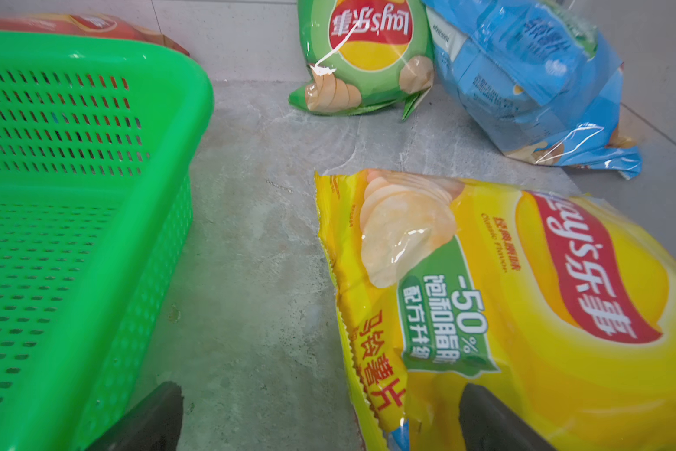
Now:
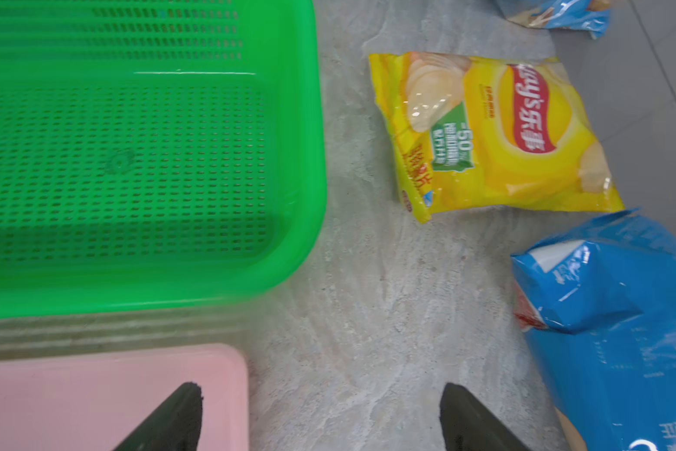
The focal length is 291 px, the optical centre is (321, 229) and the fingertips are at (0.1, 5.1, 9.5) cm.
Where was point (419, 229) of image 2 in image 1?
out of view
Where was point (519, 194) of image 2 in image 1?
[617, 437]
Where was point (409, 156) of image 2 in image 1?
[361, 335]
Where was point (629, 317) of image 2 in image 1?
out of view
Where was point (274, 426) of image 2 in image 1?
out of view
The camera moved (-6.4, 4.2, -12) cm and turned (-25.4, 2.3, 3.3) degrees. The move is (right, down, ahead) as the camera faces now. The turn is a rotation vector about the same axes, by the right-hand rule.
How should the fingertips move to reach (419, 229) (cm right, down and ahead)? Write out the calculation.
Match in image 1: out of view, so can't triangulate
Estimated depth ~ 29.2 cm
Right of the camera = (x - centre x) * depth / focal length = (419 - 321) * 29.2 / 291 = 9.8 cm
Down from the camera = (y - centre y) * depth / focal length = (229 - 229) * 29.2 / 291 = 0.0 cm
From the fingertips = (right, down, depth) - fingertips = (9.8, 0.0, 29.2) - (0.1, 5.1, 9.5) = (9.7, -5.1, 19.7) cm
Would the fingertips close on that exact spot? no
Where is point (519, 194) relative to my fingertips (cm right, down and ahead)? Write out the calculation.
Match in image 1: (617, 437)
Lens distortion: small, but non-square pixels can throw off triangulation
Estimated depth ~ 25.5 cm
Right of the camera ~ 17.5 cm
Down from the camera ~ -2.8 cm
From the fingertips = (right, down, depth) - fingertips = (17.5, -2.8, 25.5) - (0.1, 5.1, 9.5) = (17.4, -7.9, 16.0) cm
Would the fingertips close on that exact spot? no
